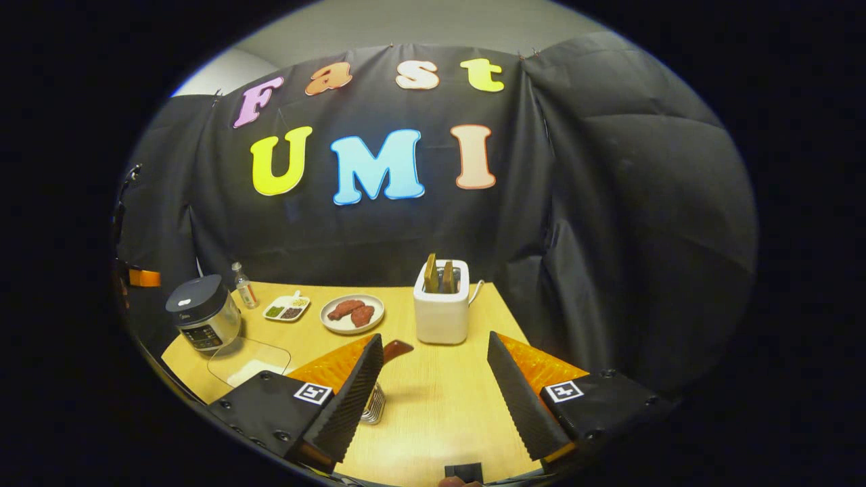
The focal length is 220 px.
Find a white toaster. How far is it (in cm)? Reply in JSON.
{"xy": [442, 301], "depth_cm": 44.0}
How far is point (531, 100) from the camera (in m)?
0.74
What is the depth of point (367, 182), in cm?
77.2
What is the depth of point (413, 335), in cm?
51.7
